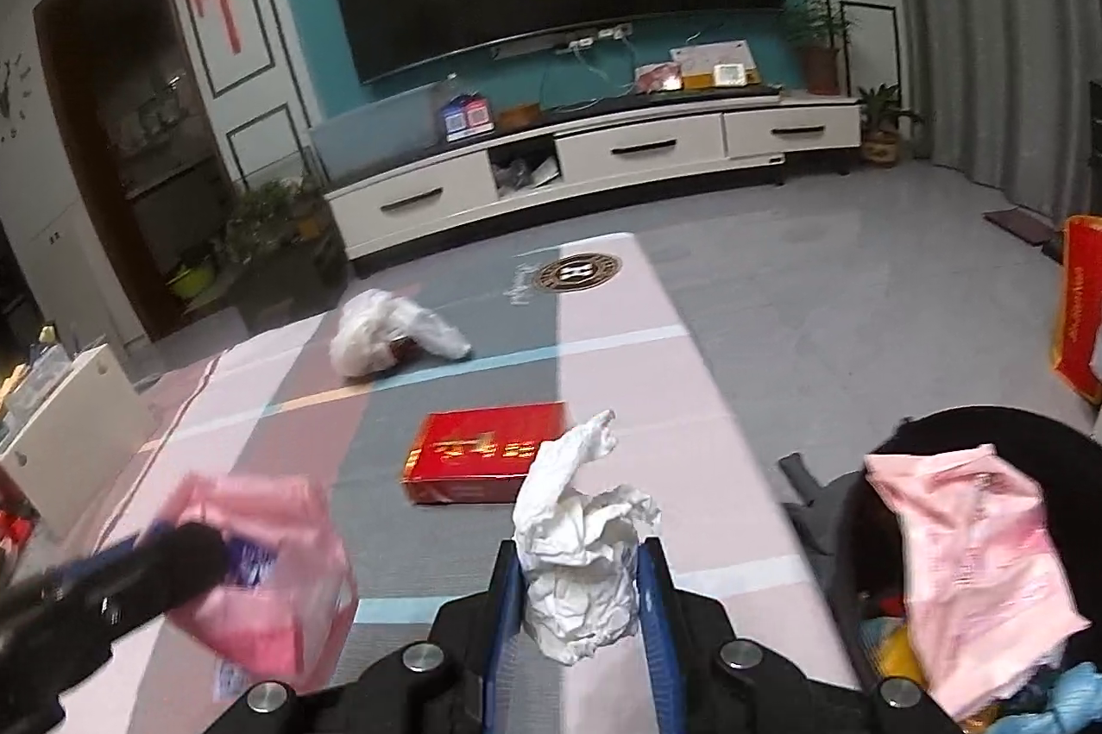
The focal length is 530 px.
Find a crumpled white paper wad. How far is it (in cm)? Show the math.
Location: (585, 578)
Opposite edges: (572, 428), (604, 646)
Size in pixels = √((604 - 572)² + (646 - 428)²) = 220 px
Actual size ≈ 4.9 cm
Depth = focal length · actual size / size in pixels = 530 · 4.9 / 220 = 11.8 cm
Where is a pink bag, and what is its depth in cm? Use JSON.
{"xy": [982, 552], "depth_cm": 17.8}
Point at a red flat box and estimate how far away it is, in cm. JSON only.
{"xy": [486, 453], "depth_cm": 28.4}
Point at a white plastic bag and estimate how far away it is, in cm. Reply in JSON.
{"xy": [387, 336], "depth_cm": 39.3}
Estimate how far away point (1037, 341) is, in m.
0.88
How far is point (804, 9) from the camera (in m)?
1.53
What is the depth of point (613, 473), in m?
0.29
